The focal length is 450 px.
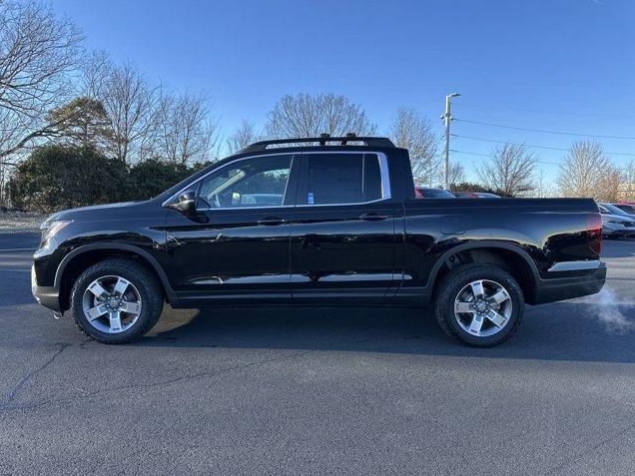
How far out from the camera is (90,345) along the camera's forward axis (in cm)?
457

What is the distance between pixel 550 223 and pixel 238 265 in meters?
3.13

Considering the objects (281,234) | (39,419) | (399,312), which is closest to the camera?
(39,419)

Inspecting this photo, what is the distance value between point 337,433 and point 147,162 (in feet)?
78.4

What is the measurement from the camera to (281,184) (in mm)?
4594

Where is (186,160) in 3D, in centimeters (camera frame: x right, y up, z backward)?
(-841, 499, -2906)

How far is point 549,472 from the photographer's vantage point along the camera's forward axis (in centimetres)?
261

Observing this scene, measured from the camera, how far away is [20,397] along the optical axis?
3476mm

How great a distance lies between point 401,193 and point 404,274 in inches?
32.3

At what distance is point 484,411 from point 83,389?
122 inches

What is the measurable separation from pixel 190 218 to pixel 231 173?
2.03 ft

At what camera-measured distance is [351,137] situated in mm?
4838

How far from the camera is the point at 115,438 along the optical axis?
9.60ft

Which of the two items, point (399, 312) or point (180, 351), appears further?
point (399, 312)

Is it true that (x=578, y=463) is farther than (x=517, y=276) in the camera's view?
No

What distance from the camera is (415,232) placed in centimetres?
446

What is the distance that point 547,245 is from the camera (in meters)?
4.51

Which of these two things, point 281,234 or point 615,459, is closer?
point 615,459

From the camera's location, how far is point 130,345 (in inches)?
180

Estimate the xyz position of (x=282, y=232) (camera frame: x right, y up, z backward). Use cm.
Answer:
(-35, 6, -443)

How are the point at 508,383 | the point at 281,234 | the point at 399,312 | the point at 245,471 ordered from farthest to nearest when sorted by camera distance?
the point at 399,312 → the point at 281,234 → the point at 508,383 → the point at 245,471

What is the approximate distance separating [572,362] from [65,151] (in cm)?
2341

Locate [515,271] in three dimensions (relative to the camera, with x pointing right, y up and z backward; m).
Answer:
(2.10, -0.36, -4.82)
